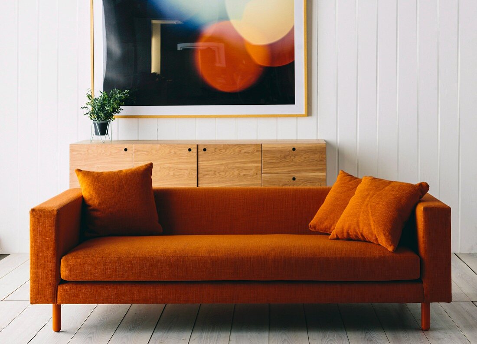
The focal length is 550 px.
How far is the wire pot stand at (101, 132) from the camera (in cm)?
423.8
